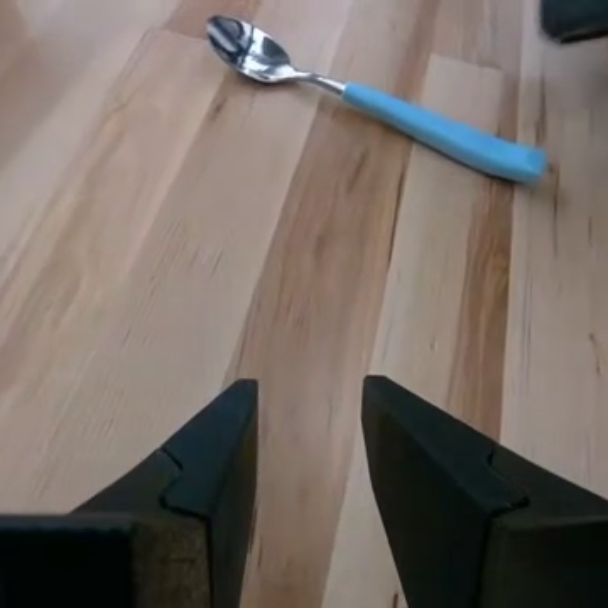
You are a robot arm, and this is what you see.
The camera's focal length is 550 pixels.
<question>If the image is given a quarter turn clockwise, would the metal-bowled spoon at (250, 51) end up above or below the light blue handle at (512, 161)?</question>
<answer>above</answer>
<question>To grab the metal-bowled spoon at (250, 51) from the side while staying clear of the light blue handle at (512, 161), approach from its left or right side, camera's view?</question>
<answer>left</answer>
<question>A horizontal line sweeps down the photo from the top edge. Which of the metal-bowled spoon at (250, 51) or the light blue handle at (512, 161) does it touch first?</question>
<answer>the metal-bowled spoon</answer>
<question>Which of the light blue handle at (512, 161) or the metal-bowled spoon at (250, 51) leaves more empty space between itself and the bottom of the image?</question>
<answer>the metal-bowled spoon</answer>
